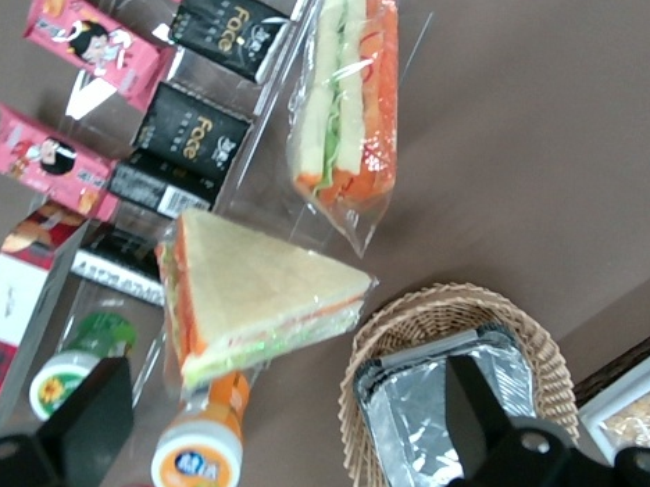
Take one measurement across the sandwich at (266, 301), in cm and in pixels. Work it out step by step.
Real size ≈ 8.7 cm
Opposite edges: (239, 225), (285, 351)
Size in the image = √((285 − 239)² + (351 − 225)²) = 134 px
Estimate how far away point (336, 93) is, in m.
0.283
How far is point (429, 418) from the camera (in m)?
0.507
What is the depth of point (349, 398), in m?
0.526
